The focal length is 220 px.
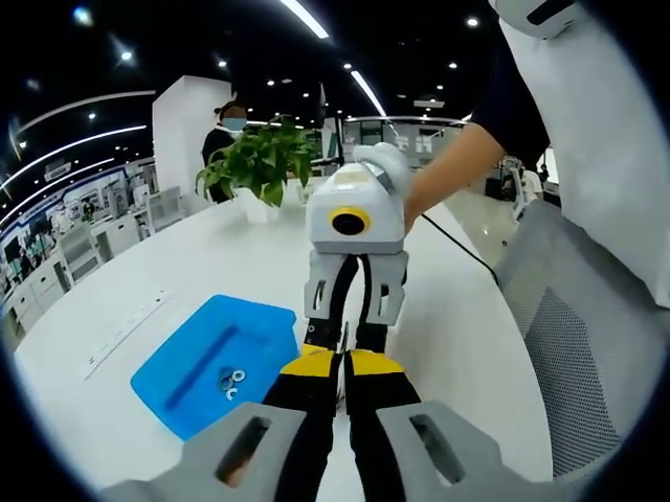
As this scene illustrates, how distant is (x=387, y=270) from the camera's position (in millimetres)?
174

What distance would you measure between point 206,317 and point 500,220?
4.161 m

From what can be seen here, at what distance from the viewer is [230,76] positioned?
2.483m

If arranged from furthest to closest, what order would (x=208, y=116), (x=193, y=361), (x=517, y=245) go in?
(x=208, y=116)
(x=517, y=245)
(x=193, y=361)

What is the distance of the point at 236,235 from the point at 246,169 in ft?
0.639

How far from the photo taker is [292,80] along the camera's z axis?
130.09 inches

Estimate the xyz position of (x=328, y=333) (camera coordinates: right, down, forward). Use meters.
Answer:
(-0.008, 0.062, 0.160)

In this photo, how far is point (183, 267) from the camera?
1.415 ft

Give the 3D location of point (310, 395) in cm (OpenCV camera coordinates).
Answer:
(-1.0, 5.1, 6.5)

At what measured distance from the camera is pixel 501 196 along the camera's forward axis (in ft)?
13.672

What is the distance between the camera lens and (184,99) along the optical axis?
1.901 metres

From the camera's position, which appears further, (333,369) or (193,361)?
(193,361)

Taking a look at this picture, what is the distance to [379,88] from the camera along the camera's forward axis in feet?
13.020

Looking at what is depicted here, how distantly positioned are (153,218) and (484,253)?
3.710m

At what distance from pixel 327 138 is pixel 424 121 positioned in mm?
4433

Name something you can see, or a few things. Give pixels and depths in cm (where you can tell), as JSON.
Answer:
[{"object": "grey mesh-back chair", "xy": [586, 346]}, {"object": "leafy pot plant", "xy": [257, 168], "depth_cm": 56.2}]

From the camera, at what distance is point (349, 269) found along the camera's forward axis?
19.2cm

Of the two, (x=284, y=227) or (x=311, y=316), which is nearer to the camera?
(x=311, y=316)
